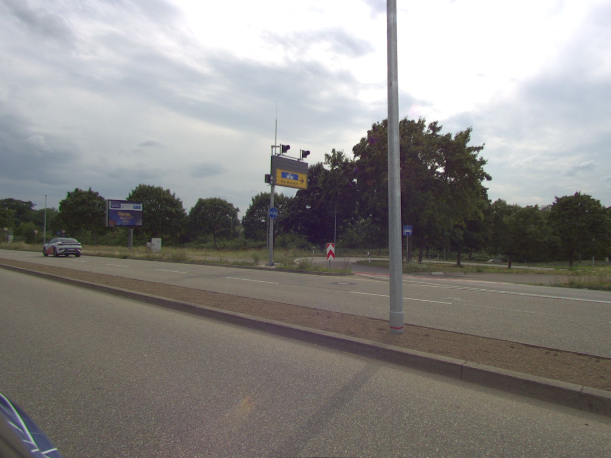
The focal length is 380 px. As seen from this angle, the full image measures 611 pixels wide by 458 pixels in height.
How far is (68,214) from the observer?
238 feet

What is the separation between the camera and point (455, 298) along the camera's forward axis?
10191 mm

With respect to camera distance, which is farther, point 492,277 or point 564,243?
point 564,243

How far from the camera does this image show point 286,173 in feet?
67.5

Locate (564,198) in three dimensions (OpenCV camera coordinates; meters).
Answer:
(43.61, -5.01, 62.32)

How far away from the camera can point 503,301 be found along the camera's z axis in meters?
9.76

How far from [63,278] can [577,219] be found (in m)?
70.0

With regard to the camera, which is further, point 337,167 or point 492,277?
point 337,167

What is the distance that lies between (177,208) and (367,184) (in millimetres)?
49270

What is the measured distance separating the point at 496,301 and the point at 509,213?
185 ft

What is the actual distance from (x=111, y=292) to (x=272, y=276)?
26.6ft

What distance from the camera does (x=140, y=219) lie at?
4362cm

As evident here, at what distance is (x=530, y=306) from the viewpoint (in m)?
8.80

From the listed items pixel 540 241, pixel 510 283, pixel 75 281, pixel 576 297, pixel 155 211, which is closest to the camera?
pixel 576 297

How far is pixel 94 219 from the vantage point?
241ft

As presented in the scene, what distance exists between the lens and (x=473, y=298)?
10.2 meters

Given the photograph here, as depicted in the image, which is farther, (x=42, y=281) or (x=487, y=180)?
(x=487, y=180)

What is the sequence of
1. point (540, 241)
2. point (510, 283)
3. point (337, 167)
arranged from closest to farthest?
point (510, 283)
point (337, 167)
point (540, 241)

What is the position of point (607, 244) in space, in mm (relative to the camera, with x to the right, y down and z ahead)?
(51091, 2548, 62383)

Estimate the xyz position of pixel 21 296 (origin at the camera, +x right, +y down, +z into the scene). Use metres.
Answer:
(-7.63, 1.76, 10.57)

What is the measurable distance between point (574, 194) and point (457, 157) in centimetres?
4787

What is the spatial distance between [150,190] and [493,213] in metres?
62.1

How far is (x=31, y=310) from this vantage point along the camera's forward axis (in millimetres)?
8433
